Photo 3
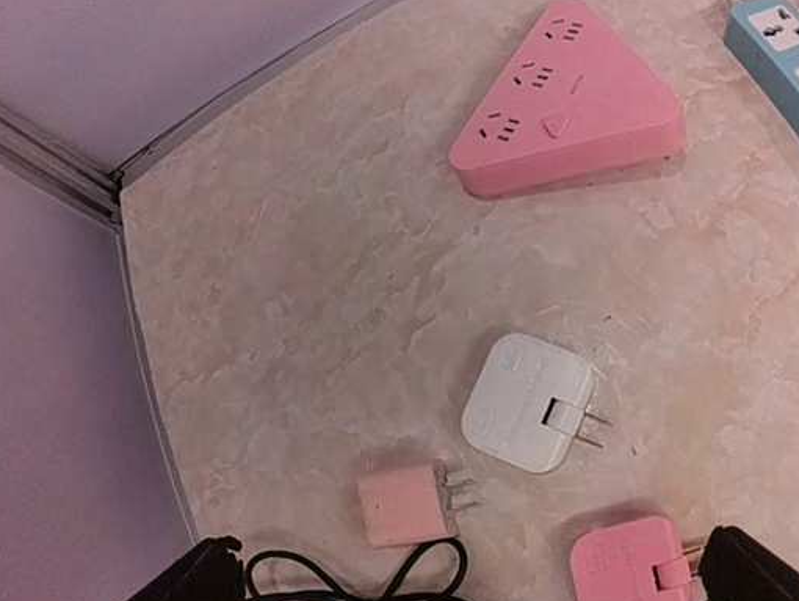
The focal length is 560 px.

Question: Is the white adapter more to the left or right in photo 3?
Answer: right

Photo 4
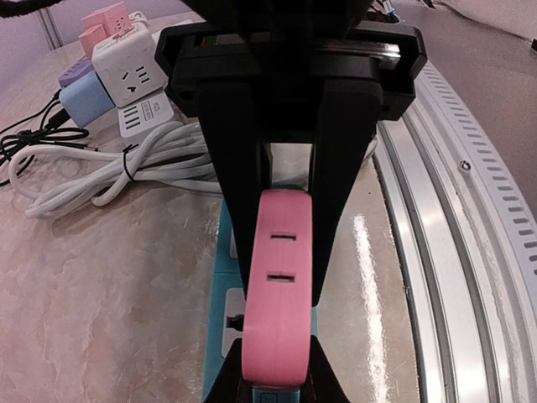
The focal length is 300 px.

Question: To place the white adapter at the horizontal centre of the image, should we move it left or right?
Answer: right

